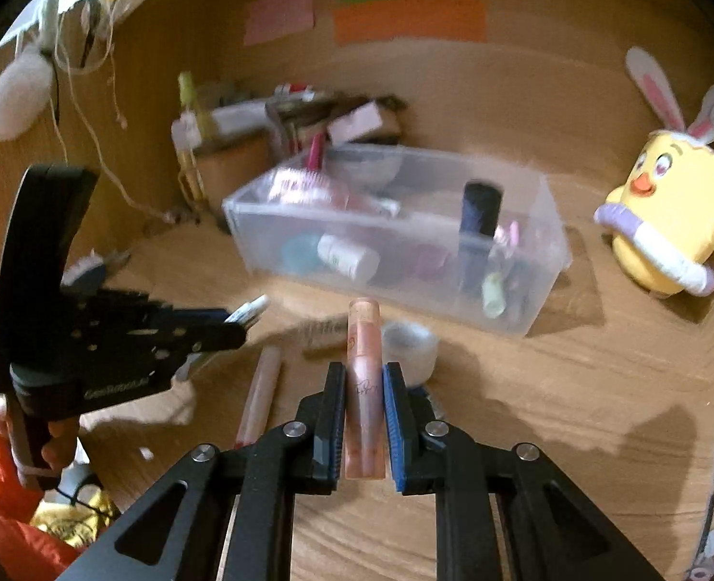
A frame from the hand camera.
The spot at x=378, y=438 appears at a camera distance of 0.10 meters.
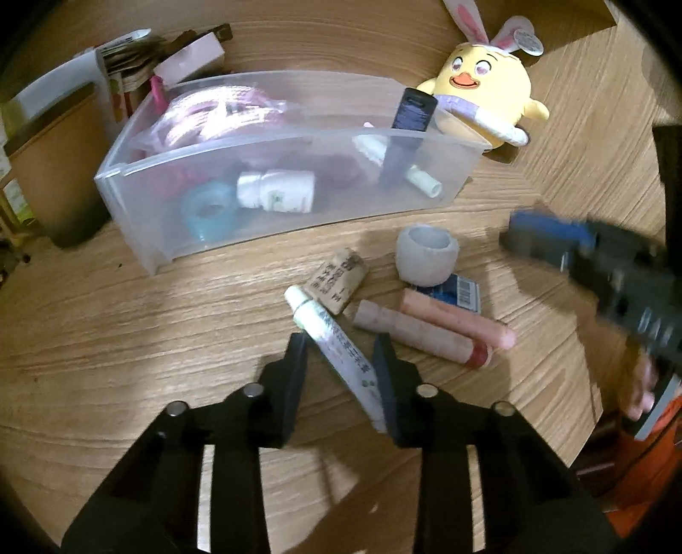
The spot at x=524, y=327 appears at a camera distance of 0.16 meters.
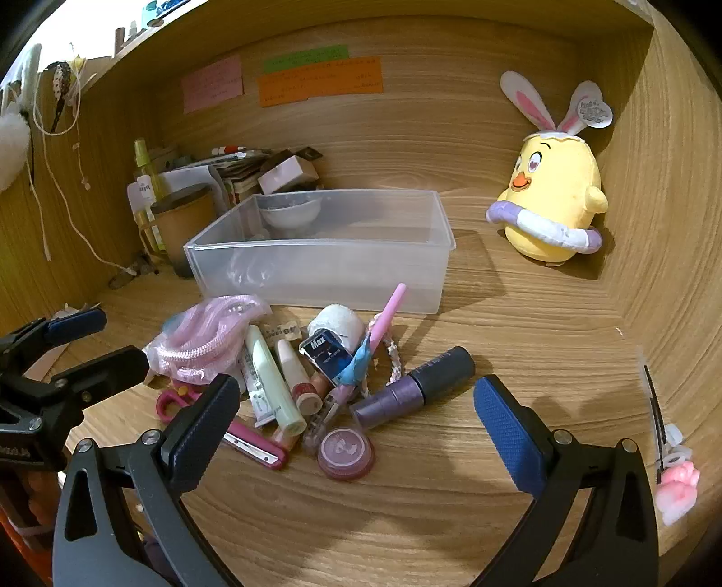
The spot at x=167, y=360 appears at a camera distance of 0.17 meters.
